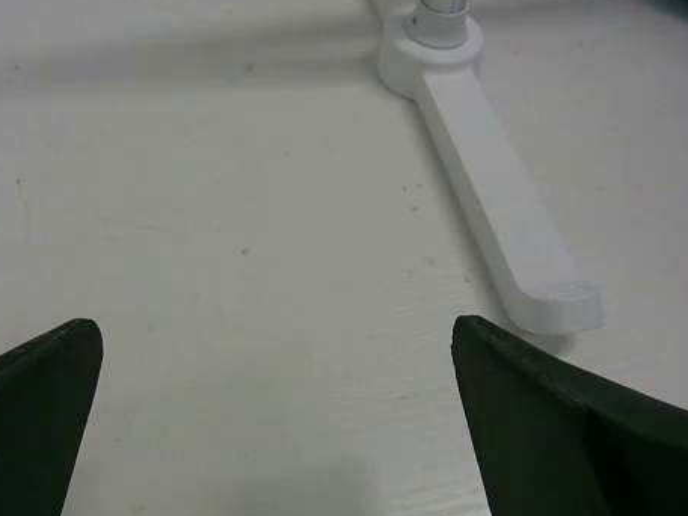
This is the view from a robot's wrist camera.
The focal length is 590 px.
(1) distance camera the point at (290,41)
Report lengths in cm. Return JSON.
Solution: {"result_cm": 36.0}
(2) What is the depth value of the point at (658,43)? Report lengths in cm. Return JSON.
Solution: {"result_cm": 38.2}
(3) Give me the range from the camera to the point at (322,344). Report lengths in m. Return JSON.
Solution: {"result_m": 0.245}
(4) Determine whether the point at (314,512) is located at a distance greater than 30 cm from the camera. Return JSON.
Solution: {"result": false}
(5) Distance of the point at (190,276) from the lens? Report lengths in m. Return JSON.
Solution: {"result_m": 0.259}
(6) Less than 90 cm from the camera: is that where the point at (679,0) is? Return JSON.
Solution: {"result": true}
